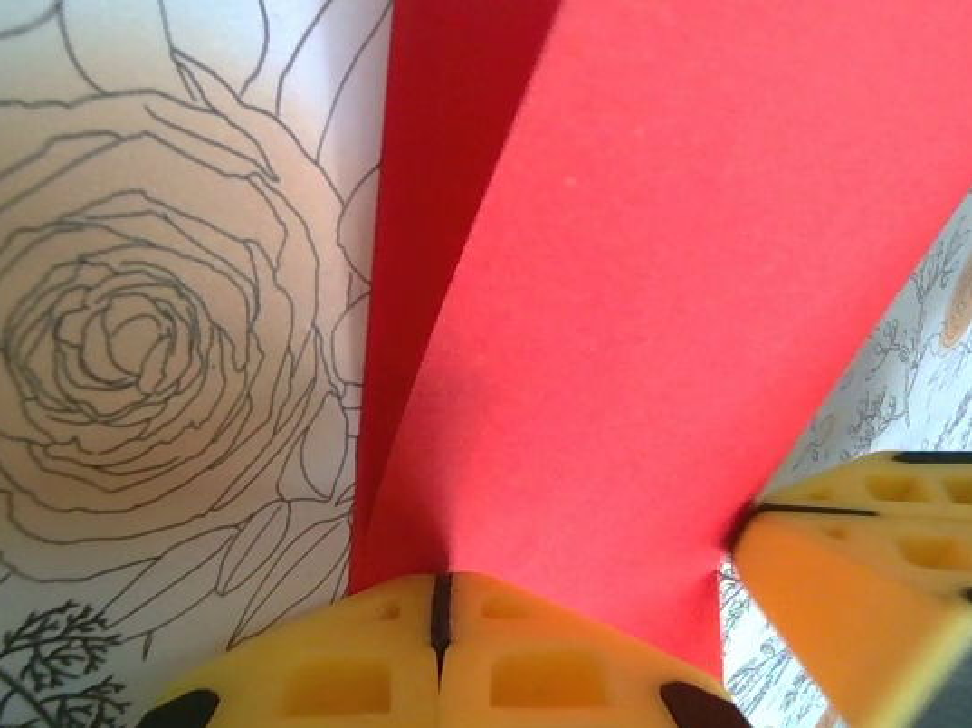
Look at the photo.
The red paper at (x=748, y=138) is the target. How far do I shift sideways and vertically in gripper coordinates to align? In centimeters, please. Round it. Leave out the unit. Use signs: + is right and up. [+4, +6]
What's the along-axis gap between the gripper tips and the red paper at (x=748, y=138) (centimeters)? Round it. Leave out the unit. 2
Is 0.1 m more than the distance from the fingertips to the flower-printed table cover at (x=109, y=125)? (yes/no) Yes.
